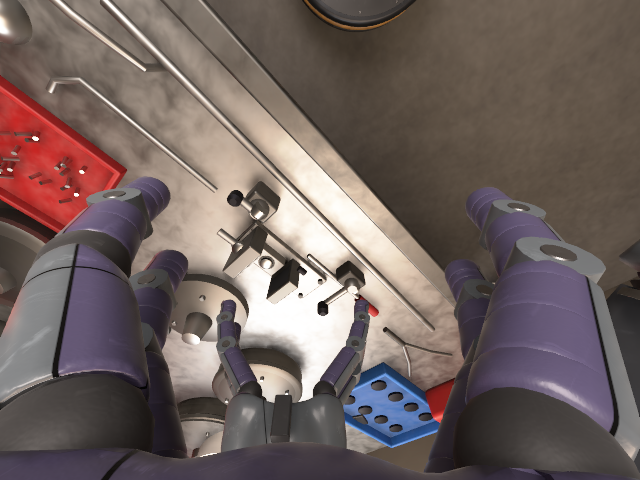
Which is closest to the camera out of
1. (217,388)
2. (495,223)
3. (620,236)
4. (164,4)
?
(495,223)

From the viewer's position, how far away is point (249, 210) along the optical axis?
63.2 centimetres

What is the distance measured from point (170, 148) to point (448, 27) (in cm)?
131.4

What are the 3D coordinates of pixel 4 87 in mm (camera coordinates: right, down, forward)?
(-673, -325, 573)

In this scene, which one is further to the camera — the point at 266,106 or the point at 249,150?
the point at 249,150

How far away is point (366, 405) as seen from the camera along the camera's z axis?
130.4cm

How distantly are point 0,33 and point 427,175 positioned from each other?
1.633m

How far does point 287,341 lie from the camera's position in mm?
1067

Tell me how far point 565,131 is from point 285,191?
1646 millimetres

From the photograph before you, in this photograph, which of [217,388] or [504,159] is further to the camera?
[504,159]

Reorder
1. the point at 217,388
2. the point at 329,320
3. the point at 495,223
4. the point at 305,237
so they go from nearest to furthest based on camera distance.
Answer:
the point at 495,223 < the point at 305,237 < the point at 329,320 < the point at 217,388

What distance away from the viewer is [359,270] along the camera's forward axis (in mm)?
855

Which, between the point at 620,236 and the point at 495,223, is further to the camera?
the point at 620,236

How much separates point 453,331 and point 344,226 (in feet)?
2.095

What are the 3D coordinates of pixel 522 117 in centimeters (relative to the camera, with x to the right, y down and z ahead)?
(106.0, -64.2, 140.6)

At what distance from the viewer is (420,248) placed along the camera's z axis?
784 millimetres

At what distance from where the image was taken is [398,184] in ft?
5.265

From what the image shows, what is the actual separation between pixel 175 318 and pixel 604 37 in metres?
2.169

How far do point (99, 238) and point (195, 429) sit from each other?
1.496m

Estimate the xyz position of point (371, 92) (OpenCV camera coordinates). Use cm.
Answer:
(25.8, -74.0, 134.7)

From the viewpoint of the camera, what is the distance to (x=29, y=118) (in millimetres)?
623

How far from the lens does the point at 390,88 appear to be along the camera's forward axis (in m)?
1.337

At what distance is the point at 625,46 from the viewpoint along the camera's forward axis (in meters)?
1.243
